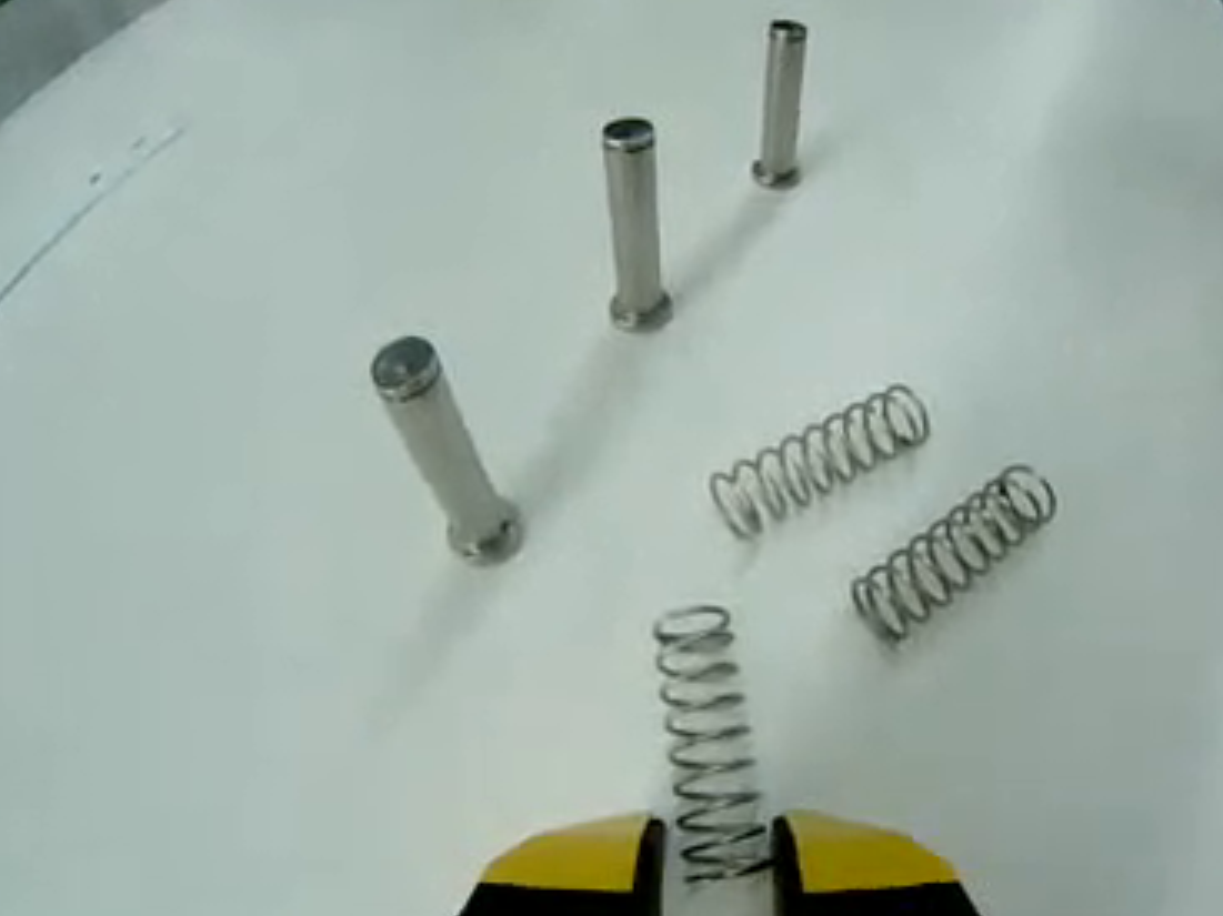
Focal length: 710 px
Q1. If the metal pin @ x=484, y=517 and the coiled steel spring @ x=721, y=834 swapped places, which one would move leftward in the picture, the coiled steel spring or the metal pin?
A1. the coiled steel spring

Q2. If you stuck a marker halfway between the metal pin and the coiled steel spring, which side of the marker would the metal pin be on, right or left?
A2. left

